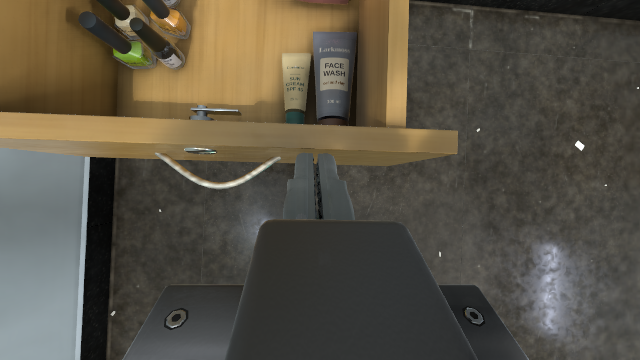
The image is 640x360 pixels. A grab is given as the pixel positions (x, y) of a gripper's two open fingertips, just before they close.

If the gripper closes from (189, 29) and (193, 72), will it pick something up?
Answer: No

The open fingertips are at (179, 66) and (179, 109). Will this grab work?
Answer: No

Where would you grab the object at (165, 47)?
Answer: [[144, 56], [170, 31]]

